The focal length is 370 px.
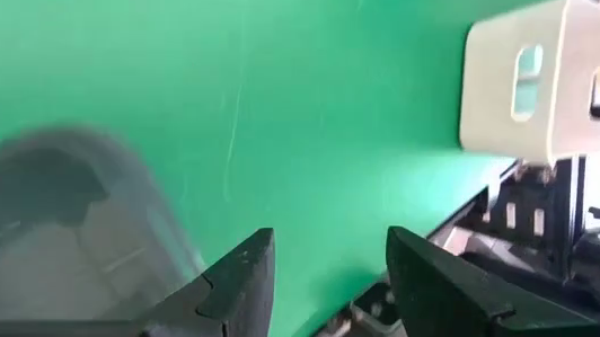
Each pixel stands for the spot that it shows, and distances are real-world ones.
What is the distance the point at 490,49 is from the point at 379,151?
0.137 meters

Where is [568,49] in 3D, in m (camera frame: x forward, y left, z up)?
(0.407, -0.296, 0.131)

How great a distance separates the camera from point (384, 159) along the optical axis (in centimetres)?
30.1

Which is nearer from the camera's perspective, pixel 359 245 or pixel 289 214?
pixel 289 214

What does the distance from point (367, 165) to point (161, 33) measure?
0.572 ft

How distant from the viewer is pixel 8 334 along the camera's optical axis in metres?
0.034

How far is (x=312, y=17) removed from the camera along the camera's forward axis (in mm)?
239

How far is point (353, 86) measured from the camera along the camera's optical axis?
0.269 m

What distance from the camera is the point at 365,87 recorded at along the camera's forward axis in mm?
278

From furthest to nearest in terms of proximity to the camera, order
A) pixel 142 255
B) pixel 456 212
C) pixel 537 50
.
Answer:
pixel 456 212 → pixel 537 50 → pixel 142 255

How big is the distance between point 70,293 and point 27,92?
0.096m

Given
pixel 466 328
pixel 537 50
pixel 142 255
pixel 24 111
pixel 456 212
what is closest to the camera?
pixel 466 328

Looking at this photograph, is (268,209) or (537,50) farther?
(537,50)

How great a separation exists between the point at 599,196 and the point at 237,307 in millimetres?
765

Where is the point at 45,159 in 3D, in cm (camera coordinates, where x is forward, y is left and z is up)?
(16.1, 11.4, 0.4)

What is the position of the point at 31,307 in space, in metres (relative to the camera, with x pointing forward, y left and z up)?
(0.165, 0.126, -0.065)

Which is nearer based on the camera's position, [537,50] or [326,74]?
[326,74]

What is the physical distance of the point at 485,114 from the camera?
1.111 feet

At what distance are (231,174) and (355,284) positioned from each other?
0.152 meters

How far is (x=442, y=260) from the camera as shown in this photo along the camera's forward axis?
3.09 inches

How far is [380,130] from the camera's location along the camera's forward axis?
0.294 meters

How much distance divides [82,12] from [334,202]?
190mm

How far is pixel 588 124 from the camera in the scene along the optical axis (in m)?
0.399
